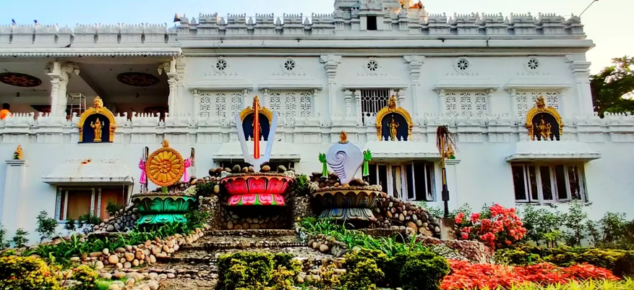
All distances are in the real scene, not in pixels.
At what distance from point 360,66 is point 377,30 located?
174 cm

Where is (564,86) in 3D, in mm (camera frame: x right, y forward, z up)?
(10124, 21167, 2426)

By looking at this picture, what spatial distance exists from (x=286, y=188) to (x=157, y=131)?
234 inches

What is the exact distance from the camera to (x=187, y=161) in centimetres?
1504

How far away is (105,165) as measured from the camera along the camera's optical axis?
15.3 metres

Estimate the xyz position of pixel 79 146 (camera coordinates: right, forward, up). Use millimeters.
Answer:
(-8153, 15602, -45)

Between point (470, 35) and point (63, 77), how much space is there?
17077mm

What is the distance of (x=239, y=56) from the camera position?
2015 centimetres

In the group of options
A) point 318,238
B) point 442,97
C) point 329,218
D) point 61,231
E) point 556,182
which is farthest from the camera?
point 442,97

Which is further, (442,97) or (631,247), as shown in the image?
(442,97)

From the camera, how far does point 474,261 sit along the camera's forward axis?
9.14 meters

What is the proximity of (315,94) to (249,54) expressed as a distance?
330 cm

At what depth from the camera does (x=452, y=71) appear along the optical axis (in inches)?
831

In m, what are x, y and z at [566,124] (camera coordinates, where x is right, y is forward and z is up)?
(8.52, 17.66, 0.70)

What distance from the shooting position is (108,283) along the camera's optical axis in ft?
22.0

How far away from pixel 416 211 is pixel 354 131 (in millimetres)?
4910

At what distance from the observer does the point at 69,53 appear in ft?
58.9

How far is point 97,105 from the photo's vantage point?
52.6 feet

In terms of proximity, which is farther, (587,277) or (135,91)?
(135,91)

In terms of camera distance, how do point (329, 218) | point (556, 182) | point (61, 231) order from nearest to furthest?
point (329, 218)
point (61, 231)
point (556, 182)

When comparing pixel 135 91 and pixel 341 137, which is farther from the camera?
pixel 135 91

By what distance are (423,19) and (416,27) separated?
0.66 meters

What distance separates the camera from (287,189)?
13132mm
